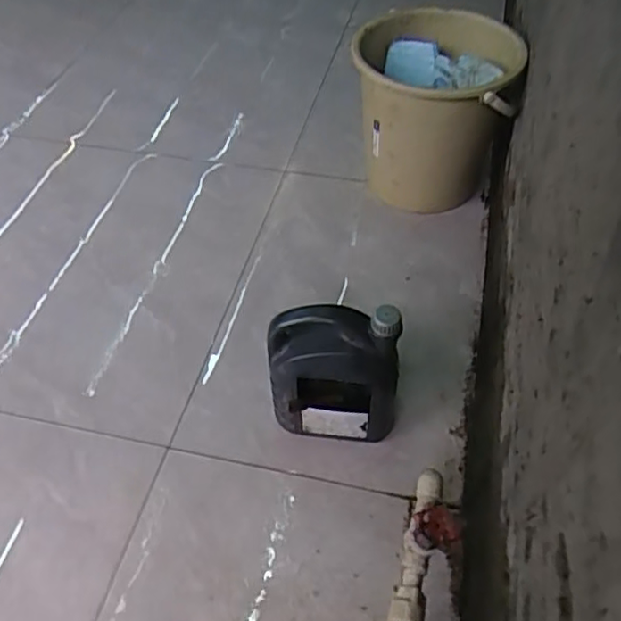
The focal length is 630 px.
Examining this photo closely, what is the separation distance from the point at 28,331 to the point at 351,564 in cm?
82.5

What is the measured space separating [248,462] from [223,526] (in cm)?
12.2

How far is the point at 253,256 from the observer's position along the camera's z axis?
57.36 inches

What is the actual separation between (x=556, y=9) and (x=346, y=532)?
100.3cm

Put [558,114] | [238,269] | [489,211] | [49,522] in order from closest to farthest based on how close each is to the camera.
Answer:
[558,114] → [49,522] → [238,269] → [489,211]

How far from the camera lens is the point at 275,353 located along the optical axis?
1006 mm

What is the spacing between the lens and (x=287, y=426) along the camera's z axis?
1.14m

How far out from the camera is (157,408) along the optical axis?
118.1 cm

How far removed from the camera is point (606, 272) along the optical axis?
1.742 feet

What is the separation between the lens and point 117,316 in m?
1.36

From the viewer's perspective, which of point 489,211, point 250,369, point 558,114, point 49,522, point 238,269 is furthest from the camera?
point 489,211

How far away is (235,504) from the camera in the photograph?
1.07 meters

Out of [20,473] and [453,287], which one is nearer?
[20,473]

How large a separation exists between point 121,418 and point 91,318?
0.29 metres

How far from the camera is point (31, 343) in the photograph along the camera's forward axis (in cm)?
132.1

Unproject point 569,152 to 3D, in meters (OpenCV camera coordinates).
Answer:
(0.323, -0.197, 0.785)

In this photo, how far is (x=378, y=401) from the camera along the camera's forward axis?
1066 mm

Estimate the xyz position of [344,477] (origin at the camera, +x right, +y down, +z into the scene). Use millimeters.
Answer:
(59, 289, 1087)

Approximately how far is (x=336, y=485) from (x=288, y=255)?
59.1 centimetres

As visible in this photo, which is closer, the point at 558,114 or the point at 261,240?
the point at 558,114

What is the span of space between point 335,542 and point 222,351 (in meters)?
0.47

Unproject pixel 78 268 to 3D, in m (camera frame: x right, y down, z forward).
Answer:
(-0.550, -0.101, 1.497)

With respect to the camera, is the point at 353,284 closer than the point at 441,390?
No
